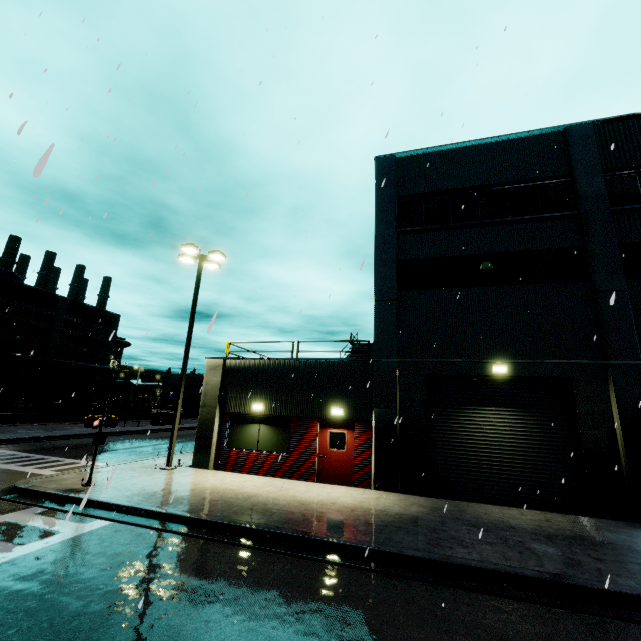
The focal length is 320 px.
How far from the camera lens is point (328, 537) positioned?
7348mm

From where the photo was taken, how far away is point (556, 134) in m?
13.8

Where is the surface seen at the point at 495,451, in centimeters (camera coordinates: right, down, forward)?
(638, 477, 1170)

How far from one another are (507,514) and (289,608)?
793cm

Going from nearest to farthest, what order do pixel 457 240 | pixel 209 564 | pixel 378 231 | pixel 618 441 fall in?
pixel 209 564
pixel 618 441
pixel 457 240
pixel 378 231

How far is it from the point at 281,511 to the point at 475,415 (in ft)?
25.7

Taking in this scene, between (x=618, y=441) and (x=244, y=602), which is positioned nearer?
(x=244, y=602)

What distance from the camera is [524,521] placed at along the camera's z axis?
366 inches

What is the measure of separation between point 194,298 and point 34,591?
11.8 metres

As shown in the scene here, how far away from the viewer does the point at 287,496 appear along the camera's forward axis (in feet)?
34.7

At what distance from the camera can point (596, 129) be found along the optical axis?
13.4m

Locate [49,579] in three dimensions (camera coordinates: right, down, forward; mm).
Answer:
(-4758, 4547, 5629)

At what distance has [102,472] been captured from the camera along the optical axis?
12.5 metres

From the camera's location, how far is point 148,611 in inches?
194

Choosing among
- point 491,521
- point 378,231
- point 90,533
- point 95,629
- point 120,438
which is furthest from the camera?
point 120,438

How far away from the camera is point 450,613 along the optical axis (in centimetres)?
527

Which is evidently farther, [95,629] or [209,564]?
[209,564]

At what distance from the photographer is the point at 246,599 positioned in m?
5.36

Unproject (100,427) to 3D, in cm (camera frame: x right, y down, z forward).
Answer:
(-740, 359, 1079)

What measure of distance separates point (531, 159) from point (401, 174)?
546 centimetres

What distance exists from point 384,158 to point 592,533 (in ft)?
52.2

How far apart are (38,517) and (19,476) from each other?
5792 mm

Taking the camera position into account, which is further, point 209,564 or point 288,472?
point 288,472
